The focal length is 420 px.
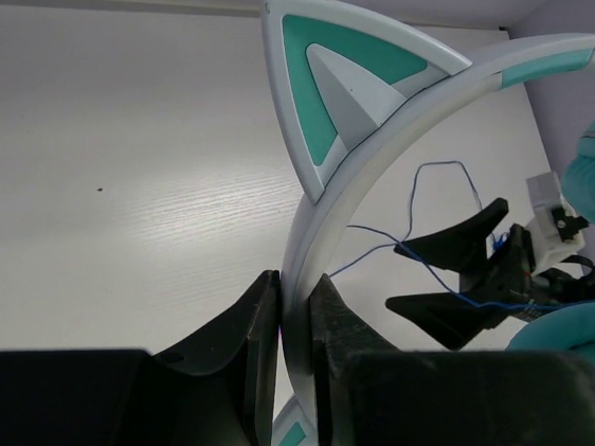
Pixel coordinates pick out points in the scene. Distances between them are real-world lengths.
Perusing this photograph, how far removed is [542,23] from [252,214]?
28.24 inches

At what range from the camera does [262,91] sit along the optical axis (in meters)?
0.562

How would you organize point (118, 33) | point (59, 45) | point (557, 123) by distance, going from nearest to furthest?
point (59, 45) < point (118, 33) < point (557, 123)

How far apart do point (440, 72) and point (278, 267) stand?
1.420 feet

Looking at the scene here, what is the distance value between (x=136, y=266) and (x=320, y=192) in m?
0.386

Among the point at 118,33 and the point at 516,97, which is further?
the point at 516,97

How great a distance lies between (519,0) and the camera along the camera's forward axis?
2.457 feet

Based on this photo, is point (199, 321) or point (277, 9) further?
point (199, 321)

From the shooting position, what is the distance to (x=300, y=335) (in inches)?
4.91

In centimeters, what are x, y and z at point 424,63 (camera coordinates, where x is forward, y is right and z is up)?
(10.3, 3.2, 4.0)

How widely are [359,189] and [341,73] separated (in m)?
0.030

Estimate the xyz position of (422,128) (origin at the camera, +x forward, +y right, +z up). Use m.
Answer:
(0.107, 0.033, 0.025)

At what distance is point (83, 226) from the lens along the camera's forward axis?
43.5 centimetres

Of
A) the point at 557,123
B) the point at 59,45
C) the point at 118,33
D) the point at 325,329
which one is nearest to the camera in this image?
the point at 325,329

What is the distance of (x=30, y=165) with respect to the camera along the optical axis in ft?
1.395

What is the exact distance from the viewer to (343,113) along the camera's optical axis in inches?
4.22

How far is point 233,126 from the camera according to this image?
1.748ft

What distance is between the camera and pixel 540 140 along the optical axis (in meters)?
0.826

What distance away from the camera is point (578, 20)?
74.5 cm

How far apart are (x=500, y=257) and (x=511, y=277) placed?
5.0 centimetres

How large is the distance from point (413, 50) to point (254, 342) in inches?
3.09

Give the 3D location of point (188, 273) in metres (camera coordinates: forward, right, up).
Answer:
(0.472, -0.123, -0.058)

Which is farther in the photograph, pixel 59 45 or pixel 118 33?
pixel 118 33
